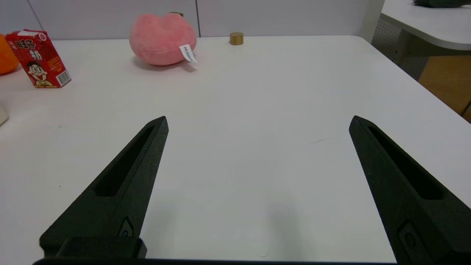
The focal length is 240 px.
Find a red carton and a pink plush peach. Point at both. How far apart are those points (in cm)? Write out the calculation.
Red carton: at (37, 58), depth ≈ 37.3 cm
Pink plush peach: at (163, 38), depth ≈ 40.8 cm
Offset in the image plane ≈ 19.4 cm
Depth offset = 40.8 - 37.3 = 3.5 cm
Straight-line distance = sqrt(offset in the image plane^2 + depth offset^2) = sqrt(19.4^2 + 3.5^2) = 19.7 cm
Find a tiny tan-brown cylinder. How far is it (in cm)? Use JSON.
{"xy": [237, 38], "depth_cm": 54.0}
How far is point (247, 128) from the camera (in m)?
0.303
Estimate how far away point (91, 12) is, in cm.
57.7
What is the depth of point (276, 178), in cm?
23.7
